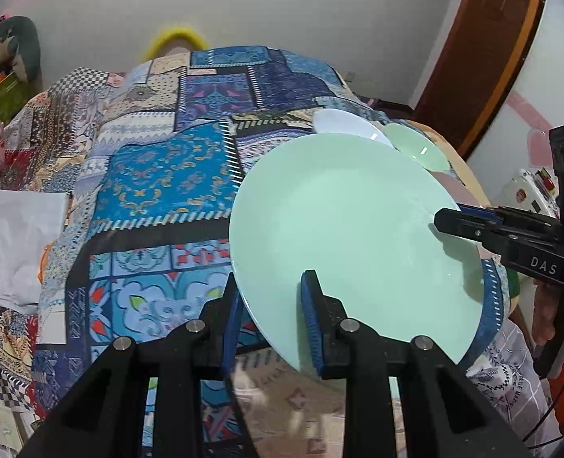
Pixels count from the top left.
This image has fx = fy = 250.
What's the depth of the patchwork cloth at x=161, y=166 in this frame? Answer in mm. A rough figure will do. Answer in JSON.
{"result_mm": 295}
What's the depth of the spot at pixel x=384, y=38 in this frame? Answer in mm. A rough figure will do. Answer in JSON.
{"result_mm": 1354}
What's the depth of the spot at pixel x=248, y=240 in this frame? Answer in mm. A rough figure will do. Answer in JSON.
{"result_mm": 123}
What's the depth of the spot at pixel x=335, y=403 in this frame? Answer in mm. A rough figure will do. Answer in JSON.
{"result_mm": 169}
